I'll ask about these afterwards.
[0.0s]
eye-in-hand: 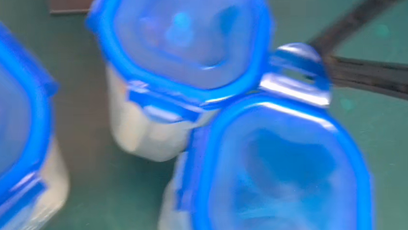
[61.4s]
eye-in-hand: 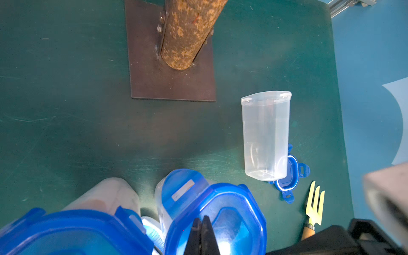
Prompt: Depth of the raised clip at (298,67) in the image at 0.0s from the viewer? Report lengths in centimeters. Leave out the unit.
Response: 15.3

